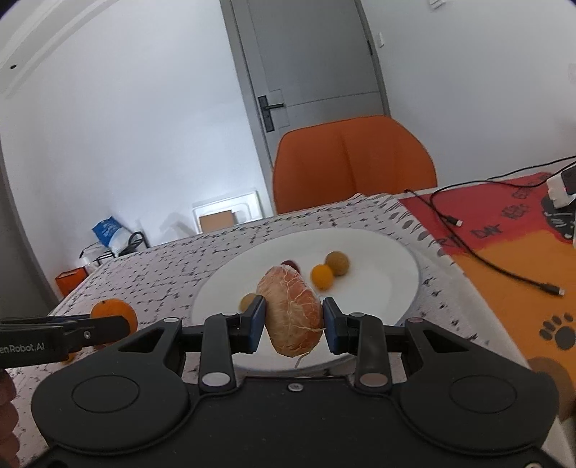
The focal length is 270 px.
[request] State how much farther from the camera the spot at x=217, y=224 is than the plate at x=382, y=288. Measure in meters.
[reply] 1.50
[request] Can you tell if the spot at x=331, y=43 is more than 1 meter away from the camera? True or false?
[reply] True.
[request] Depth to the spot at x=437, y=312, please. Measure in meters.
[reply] 0.20
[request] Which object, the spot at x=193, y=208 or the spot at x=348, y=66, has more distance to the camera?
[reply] spot at x=193, y=208
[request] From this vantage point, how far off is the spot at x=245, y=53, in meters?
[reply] 1.35
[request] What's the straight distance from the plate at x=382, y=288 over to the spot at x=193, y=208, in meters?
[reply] 1.71
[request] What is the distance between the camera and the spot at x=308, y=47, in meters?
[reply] 1.36
